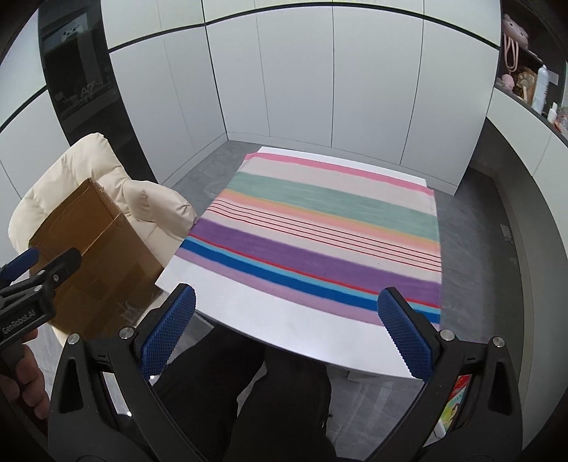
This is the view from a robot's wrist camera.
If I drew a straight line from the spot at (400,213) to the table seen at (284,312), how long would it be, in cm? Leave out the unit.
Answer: 35.7
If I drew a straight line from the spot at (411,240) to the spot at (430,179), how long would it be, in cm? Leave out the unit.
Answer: 105.4
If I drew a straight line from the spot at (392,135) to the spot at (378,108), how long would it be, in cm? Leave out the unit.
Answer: 18.9
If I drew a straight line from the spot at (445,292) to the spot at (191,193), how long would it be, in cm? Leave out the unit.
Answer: 153.9
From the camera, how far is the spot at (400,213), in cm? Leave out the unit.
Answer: 48.1
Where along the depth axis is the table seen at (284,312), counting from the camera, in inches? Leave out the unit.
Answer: 14.0
